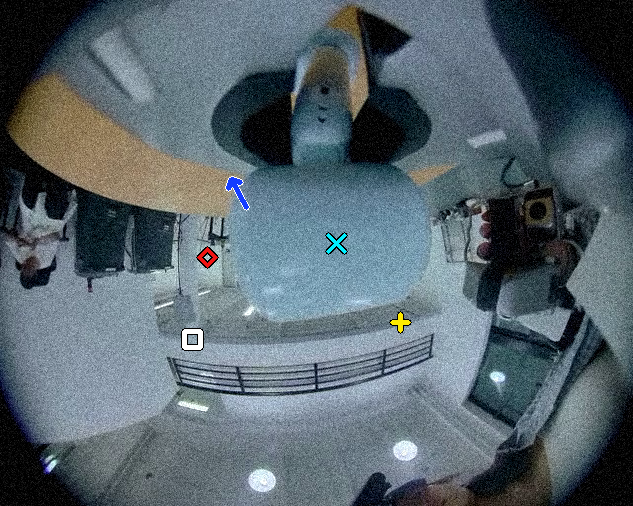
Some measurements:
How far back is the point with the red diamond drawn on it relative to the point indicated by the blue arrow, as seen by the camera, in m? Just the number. 4.69
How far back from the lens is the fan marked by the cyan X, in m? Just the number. 0.05
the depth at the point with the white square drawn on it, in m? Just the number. 1.84
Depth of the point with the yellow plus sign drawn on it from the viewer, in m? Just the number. 2.56
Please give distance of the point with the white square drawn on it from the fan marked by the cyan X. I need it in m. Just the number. 3.04
